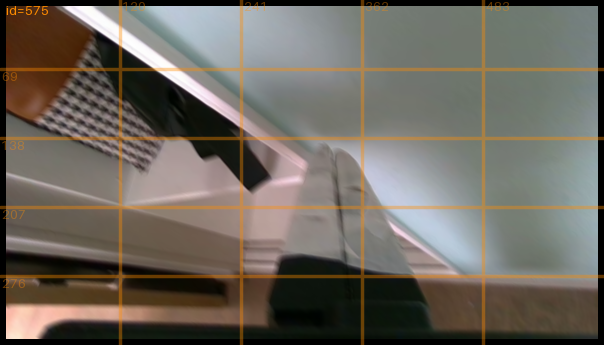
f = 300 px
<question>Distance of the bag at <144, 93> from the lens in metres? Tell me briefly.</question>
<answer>0.460 metres from the camera.</answer>
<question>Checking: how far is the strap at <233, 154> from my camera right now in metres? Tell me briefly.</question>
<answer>Depth: 0.421 metres.</answer>
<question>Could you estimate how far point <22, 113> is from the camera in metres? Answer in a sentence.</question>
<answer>That's 0.550 metres.</answer>
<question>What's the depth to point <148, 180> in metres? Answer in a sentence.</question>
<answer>It's about 0.691 metres away.</answer>
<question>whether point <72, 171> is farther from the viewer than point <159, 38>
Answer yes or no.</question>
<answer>yes</answer>
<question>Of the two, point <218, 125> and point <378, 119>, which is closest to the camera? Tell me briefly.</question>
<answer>Point <378, 119>.</answer>
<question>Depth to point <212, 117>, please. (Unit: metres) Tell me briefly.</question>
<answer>0.412 metres from the camera.</answer>
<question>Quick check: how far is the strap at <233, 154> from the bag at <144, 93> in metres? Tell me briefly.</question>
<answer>0.180 metres or so.</answer>
